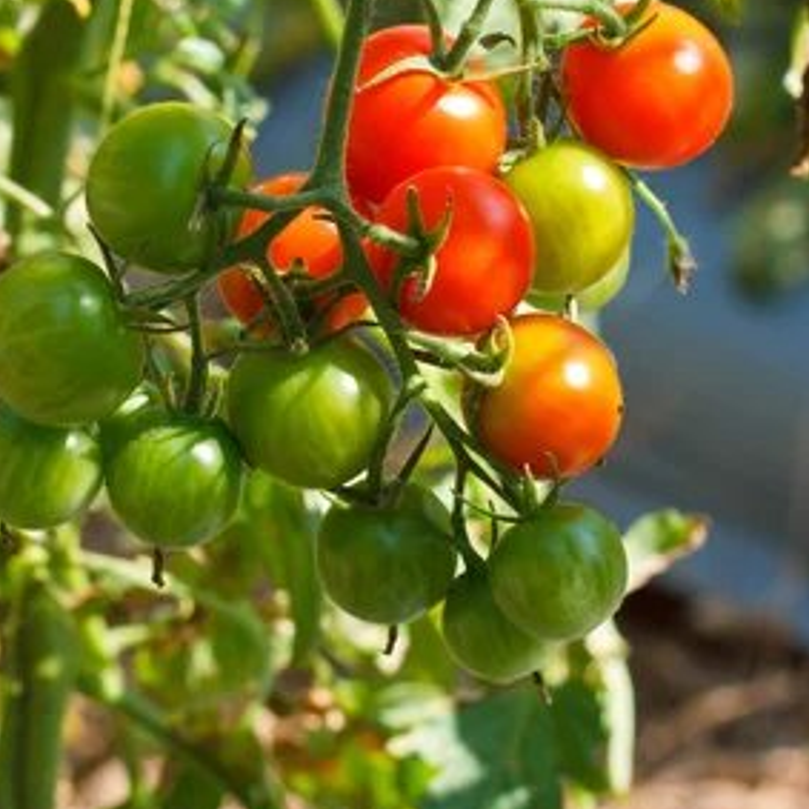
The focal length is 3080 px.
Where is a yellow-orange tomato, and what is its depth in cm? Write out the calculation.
Location: (553, 401)
Edge pixels: (535, 475), (573, 324)
Span in the image = sqrt((573 - 535)^2 + (475 - 324)^2) = 156 px
Physical span ≈ 2.7 cm
Depth = focal length * physical span / span in the image = 3080 * 2.7 / 156 = 53.3 cm
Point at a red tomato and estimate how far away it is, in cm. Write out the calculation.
Location: (418, 118)
Edge pixels: (350, 118), (504, 118)
Span in the image = 504 - 350 = 154 px
Physical span ≈ 2.7 cm
Depth = focal length * physical span / span in the image = 3080 * 2.7 / 154 = 54.0 cm
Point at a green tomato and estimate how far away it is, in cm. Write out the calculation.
Location: (55, 341)
Edge pixels: (10, 270), (107, 415)
Span in the image = sqrt((107 - 10)^2 + (415 - 270)^2) = 174 px
Physical span ≈ 3.0 cm
Depth = focal length * physical span / span in the image = 3080 * 3.0 / 174 = 53.1 cm
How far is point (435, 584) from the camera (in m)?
0.55
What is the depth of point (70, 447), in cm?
55.2
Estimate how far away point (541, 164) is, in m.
0.56
